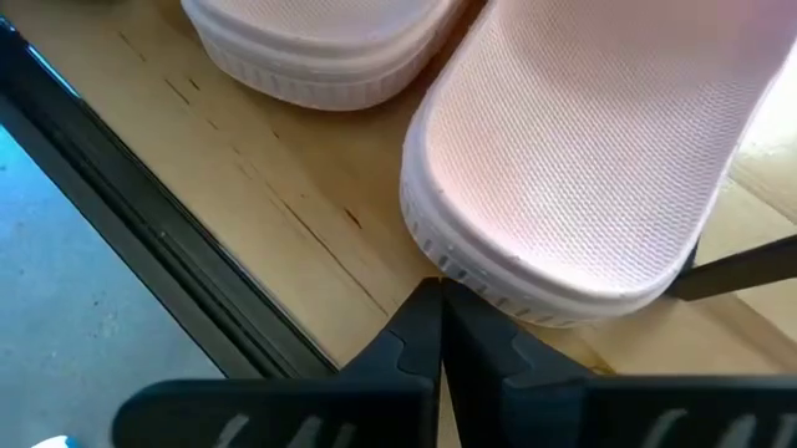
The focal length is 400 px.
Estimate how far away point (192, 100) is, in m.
0.13
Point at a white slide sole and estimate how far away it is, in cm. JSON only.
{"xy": [579, 122], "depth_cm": 10.2}
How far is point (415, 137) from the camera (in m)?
0.10
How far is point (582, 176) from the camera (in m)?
0.10
